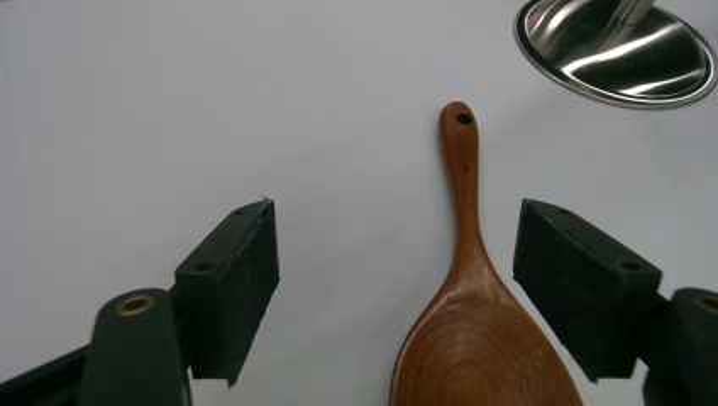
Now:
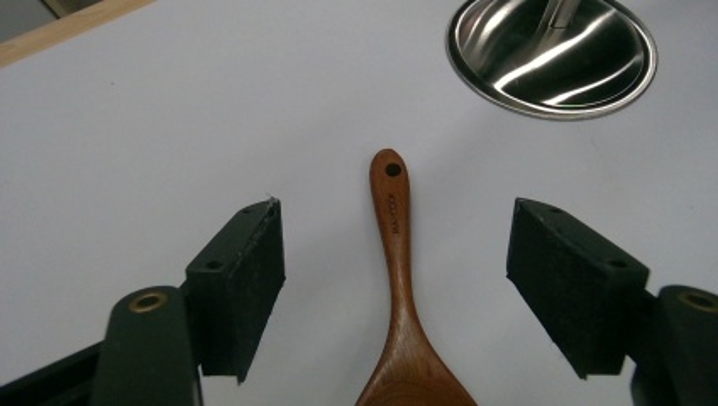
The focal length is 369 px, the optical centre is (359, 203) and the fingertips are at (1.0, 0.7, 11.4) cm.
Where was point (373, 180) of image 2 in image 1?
[443, 125]
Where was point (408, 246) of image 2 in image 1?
[476, 187]
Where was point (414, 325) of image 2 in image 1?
[481, 254]
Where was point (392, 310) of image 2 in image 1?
[458, 238]
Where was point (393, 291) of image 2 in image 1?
[461, 222]
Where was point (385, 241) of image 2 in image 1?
[453, 179]
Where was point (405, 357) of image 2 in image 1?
[473, 281]
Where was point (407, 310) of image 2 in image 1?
[475, 238]
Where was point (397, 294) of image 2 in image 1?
[465, 224]
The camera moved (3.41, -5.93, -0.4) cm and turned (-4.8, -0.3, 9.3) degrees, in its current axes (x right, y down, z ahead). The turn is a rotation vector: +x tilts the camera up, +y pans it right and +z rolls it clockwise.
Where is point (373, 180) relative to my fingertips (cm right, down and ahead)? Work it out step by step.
In image 1: (443, 125)
Lens distortion: small
With the camera's turn undone = (443, 125) rotated by (4.8, 0.3, -9.3) degrees = (430, 79)
Parallax in y = 79 - 180 = -101 px
Pixels from centre = 79 - 203 = -124 px
Depth = (focal length * move down - pixels from centre * move ahead) / parallax = (369 * (-5.93) - (-124) * (-0.4)) / (-101) = (-2188.17 - 49.6) / (-101) = -2237.77 / (-101) = 22.2 cm
Right of the camera = (x - centre x) * depth / focal length = (373 - 359) * 22.2 / 369 = 0.8 cm
Down from the camera = (y - centre y) * depth / focal length = (180 - 203) * 22.2 / 369 = -1.4 cm
Offset = (right, down, depth) - fingertips = (0.8, -1.4, 22.2) - (1.0, 0.7, 11.4) = (-0.2, -2.1, 10.8) cm
Between the fingers? no
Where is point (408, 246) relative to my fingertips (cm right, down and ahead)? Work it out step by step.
In image 1: (476, 187)
Lens distortion: small
With the camera's turn undone = (476, 187) rotated by (4.8, 0.3, -9.3) degrees = (473, 137)
Parallax in y = 137 - 246 = -109 px
Pixels from centre = 137 - 203 = -66 px
Depth = (focal length * move down - pixels from centre * move ahead) / parallax = (369 * (-5.93) - (-66) * (-0.4)) / (-109) = (-2188.17 - 26.4) / (-109) = -2214.57 / (-109) = 20.3 cm
Right of the camera = (x - centre x) * depth / focal length = (408 - 359) * 20.3 / 369 = 2.7 cm
Down from the camera = (y - centre y) * depth / focal length = (246 - 203) * 20.3 / 369 = 2.4 cm
Offset = (right, down, depth) - fingertips = (2.7, 2.4, 20.3) - (1.0, 0.7, 11.4) = (1.7, 1.7, 8.9) cm
Between the fingers? no
